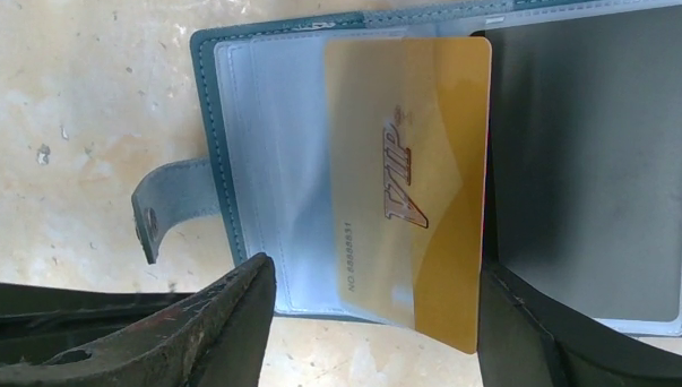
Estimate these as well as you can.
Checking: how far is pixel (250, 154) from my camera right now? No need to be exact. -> The depth of pixel (250, 154) is 0.16 m.
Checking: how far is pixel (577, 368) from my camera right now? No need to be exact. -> The depth of pixel (577, 368) is 0.07 m.
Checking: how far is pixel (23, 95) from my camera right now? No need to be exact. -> The depth of pixel (23, 95) is 0.19 m.
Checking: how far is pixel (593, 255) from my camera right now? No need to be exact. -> The depth of pixel (593, 255) is 0.14 m.
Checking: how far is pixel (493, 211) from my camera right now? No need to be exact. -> The depth of pixel (493, 211) is 0.14 m.
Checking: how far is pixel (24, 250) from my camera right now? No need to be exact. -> The depth of pixel (24, 250) is 0.22 m.
